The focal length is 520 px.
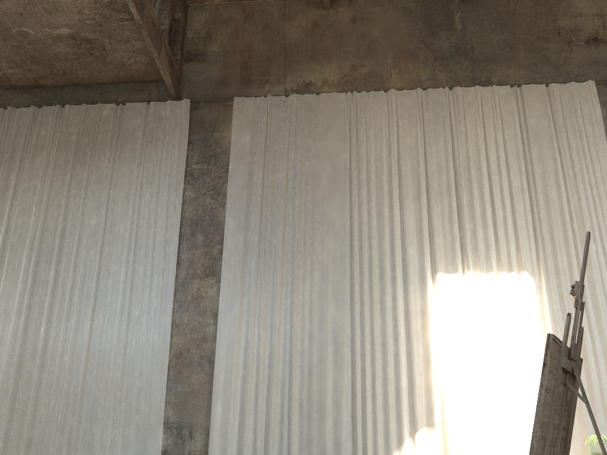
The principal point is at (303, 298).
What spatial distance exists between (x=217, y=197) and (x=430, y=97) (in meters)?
5.01

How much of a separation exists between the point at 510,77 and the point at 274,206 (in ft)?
19.3

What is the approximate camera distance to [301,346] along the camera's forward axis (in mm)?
9716

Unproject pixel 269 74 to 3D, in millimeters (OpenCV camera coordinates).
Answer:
(-775, -5083, 11838)

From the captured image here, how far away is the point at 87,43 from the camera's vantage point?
10959 mm

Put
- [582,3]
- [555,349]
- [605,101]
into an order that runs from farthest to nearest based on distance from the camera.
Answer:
[582,3] → [605,101] → [555,349]

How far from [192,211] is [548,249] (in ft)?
23.3

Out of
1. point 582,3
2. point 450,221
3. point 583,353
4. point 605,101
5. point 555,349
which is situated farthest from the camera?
point 582,3

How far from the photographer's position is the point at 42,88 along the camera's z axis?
1222 centimetres

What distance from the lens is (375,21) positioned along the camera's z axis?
12.1 meters

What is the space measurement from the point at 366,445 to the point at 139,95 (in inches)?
360

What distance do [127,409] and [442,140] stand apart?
323 inches

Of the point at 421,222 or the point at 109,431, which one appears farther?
the point at 421,222

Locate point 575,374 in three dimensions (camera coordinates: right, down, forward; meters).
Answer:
(1.29, 0.37, 2.48)

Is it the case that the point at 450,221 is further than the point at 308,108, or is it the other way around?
the point at 308,108

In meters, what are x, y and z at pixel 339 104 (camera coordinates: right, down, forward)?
(0.77, -4.17, 11.24)

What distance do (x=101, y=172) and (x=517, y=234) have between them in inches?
342

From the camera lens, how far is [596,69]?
441 inches

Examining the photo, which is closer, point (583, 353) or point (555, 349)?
point (555, 349)

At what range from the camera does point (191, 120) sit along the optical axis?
11.6 metres

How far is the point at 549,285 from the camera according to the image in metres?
9.69

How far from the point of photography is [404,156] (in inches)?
422

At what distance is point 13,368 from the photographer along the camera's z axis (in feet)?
32.6
